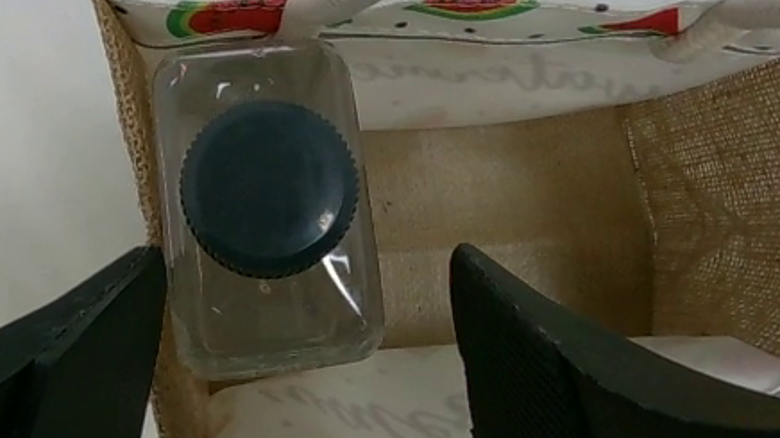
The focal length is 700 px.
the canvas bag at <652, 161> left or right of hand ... Right
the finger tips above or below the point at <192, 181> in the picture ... Below
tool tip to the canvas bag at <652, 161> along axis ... 12.0 centimeters
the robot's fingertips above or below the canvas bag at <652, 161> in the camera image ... Below
